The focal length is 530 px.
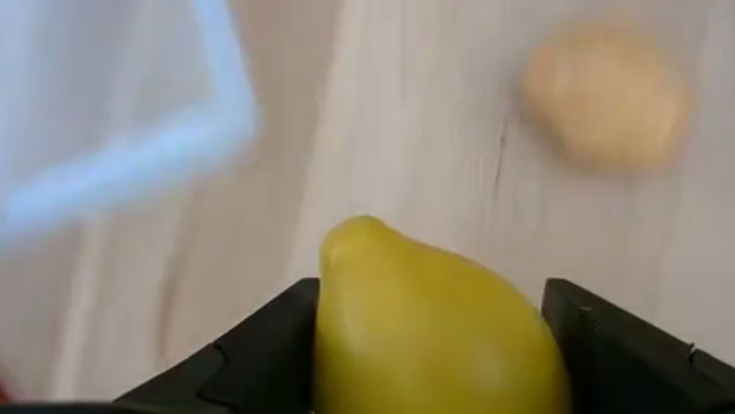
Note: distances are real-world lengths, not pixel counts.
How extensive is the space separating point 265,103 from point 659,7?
162 mm

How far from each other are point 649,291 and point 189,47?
212mm

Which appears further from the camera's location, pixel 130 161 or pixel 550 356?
pixel 130 161

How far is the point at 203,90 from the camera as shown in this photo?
0.741ft

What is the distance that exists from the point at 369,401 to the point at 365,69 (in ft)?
0.546

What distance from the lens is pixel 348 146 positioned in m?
0.216

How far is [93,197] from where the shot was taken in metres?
0.226

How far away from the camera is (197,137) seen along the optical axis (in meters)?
0.224

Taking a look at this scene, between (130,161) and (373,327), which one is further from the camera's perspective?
(130,161)

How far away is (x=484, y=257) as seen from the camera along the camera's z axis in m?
0.204

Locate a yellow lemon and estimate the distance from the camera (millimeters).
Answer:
(435,364), 72 millimeters

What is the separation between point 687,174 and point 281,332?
0.595 feet

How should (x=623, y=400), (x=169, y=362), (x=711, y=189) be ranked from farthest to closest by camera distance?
(x=169, y=362) → (x=711, y=189) → (x=623, y=400)

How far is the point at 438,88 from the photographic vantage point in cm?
21.3

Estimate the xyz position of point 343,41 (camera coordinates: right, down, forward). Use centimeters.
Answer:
(-1.0, -6.9, 22.0)

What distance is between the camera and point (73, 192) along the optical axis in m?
0.228

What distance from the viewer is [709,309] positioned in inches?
7.52

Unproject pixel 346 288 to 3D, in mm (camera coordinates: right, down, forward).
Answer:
(-3, 12, 81)
